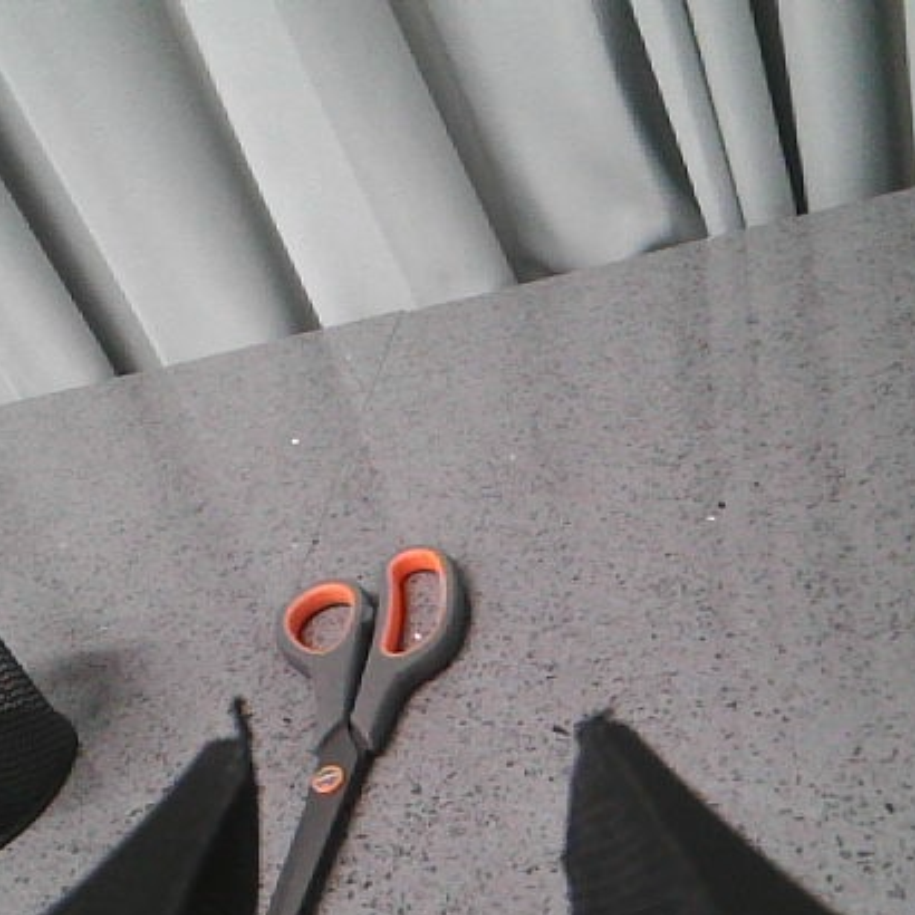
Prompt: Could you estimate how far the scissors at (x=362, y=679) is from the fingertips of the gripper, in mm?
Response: 287

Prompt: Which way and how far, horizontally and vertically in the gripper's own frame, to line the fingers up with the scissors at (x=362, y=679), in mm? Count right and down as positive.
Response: -18, 128

